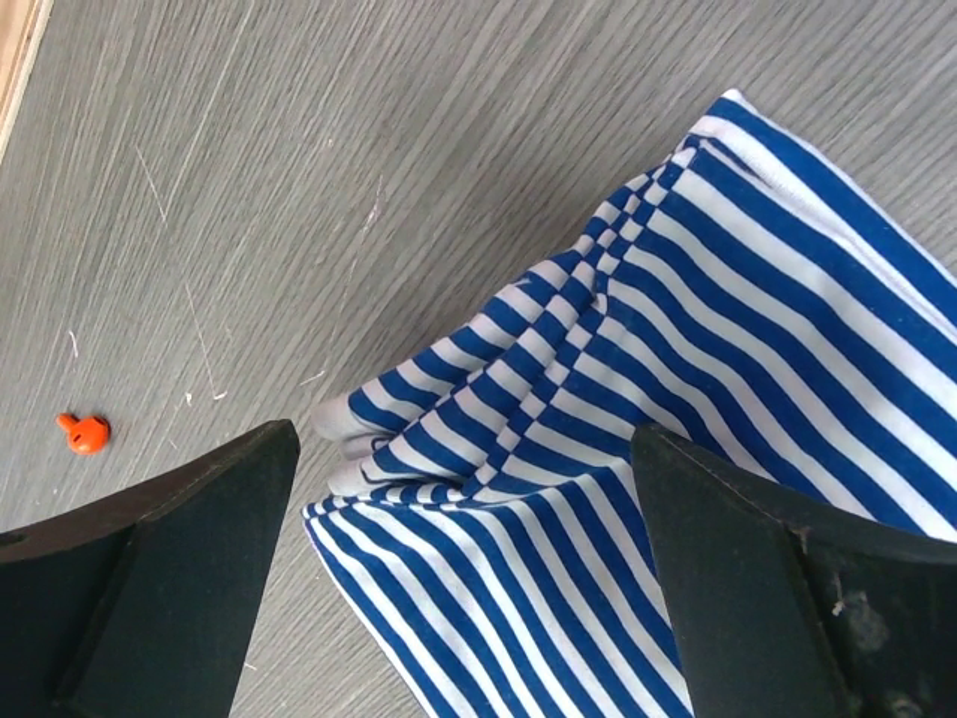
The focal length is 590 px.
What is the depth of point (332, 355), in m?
0.194
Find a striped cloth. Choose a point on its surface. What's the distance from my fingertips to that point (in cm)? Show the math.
Where the fingertips would meet: pixel (461, 436), depth ≈ 14.9 cm
Striped cloth: pixel (739, 302), depth ≈ 12.3 cm
Ahead = object depth − fingertip depth = 12.3 − 14.9 = -2.6 cm
Right of the fingertips ≈ 5.9 cm
Down from the fingertips ≈ -3.1 cm
Distance = √(ahead² + right² + down²) = √((-2.6)² + 5.9² + (-3.1)²) = 7.2 cm
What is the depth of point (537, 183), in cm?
15.2
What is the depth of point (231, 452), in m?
0.121
